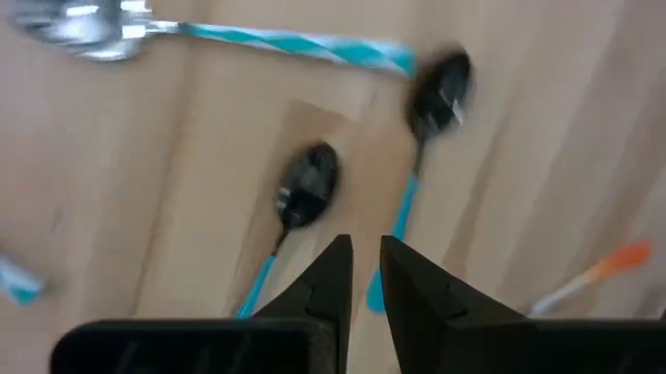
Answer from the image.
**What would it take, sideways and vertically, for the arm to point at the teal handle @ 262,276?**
5.8 centimeters to the left and 7.3 centimeters down

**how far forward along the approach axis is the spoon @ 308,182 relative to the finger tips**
about 9.5 centimeters

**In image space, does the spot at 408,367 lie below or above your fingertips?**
below

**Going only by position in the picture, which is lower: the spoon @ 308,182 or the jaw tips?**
the jaw tips

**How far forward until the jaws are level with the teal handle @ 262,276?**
about 9.0 centimeters

